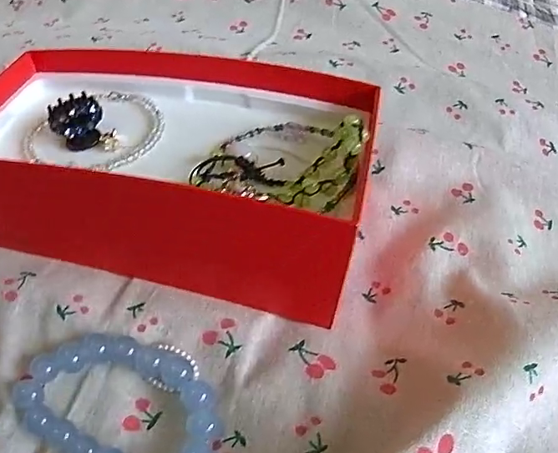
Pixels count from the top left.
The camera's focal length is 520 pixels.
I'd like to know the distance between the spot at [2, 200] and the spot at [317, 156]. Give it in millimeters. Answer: 129 mm
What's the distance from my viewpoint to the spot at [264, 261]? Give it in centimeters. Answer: 17.9 cm
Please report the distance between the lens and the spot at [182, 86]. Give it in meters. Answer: 0.235 m
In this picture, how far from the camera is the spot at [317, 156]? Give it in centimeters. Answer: 20.8 cm
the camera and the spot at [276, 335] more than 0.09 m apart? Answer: yes
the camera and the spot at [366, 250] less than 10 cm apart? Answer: no
